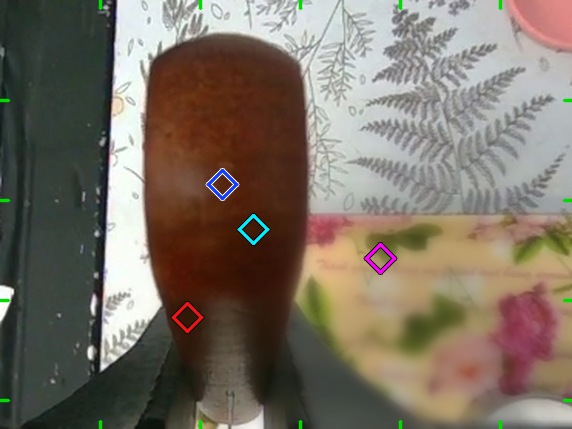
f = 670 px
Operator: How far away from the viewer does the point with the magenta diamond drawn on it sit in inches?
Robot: roughly 13 in
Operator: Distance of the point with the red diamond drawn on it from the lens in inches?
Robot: roughly 3 in
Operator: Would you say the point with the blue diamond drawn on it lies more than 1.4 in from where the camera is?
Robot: yes
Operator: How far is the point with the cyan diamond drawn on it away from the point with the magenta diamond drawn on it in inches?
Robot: roughly 11 in
